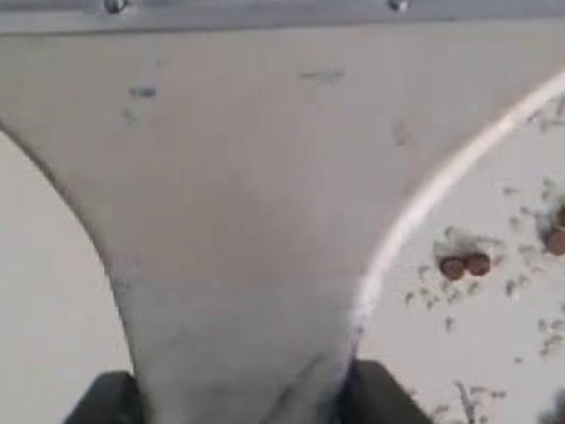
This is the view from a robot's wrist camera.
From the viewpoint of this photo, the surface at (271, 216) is 9.9cm away.
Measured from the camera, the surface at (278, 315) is 9.9cm away.
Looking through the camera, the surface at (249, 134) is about 10.0cm away.
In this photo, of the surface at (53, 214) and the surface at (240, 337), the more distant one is the surface at (53, 214).
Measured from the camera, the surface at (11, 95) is 10.1cm away.
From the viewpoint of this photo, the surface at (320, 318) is 9.9cm away.
